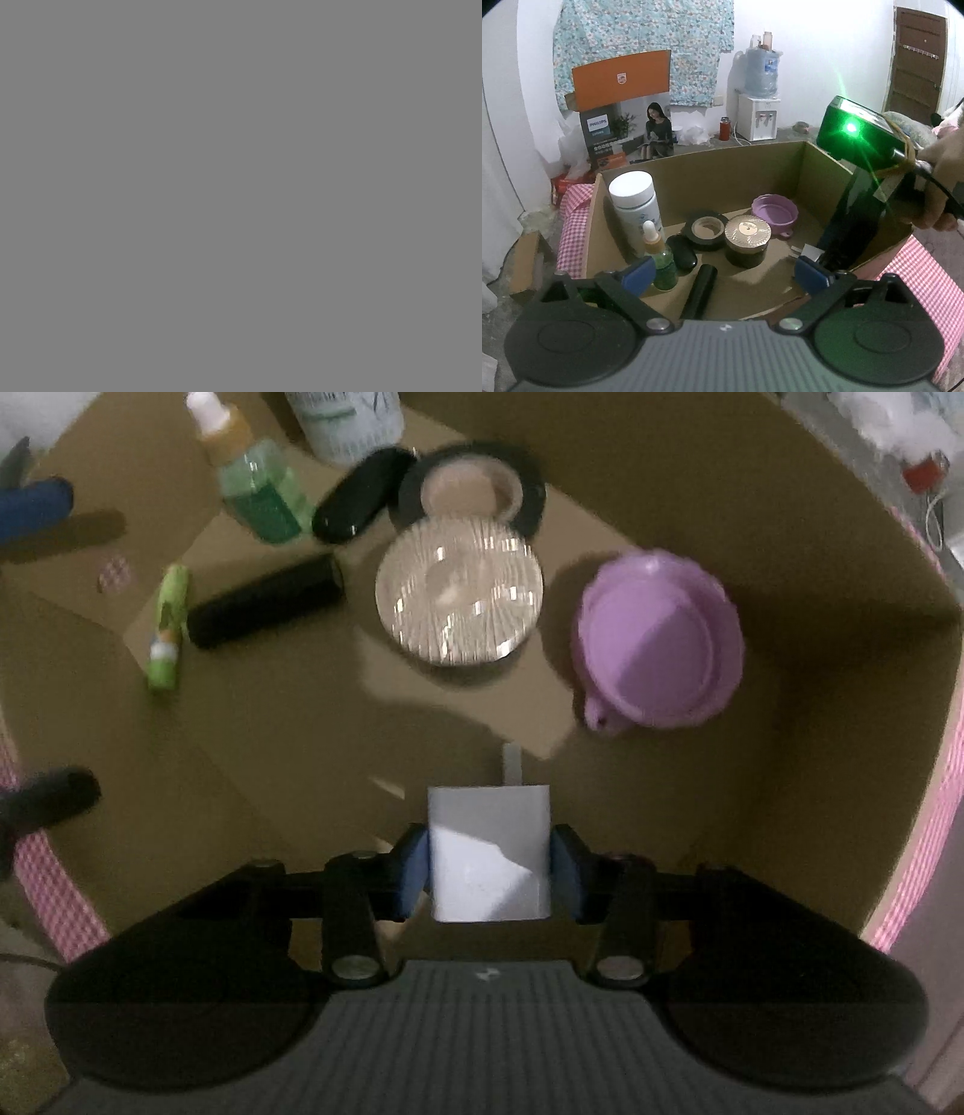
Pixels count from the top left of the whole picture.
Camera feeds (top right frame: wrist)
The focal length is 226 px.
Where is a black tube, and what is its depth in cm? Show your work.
Position in the image: (700, 292)
Edge pixels: (690, 290), (710, 297)
Span in the image = √((710 − 690)² + (297 − 290)²) = 21 px
Real span ≈ 2.3 cm
Distance = focal length × real span ÷ span in the image = 226 × 2.3 ÷ 21 = 24.8 cm
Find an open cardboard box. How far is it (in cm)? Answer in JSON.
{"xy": [723, 181], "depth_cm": 32.8}
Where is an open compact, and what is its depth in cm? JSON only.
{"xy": [706, 230], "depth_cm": 32.2}
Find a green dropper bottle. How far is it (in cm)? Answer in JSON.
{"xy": [661, 266], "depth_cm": 22.5}
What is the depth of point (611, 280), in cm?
8.5
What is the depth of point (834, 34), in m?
1.506
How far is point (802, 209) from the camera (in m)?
0.378
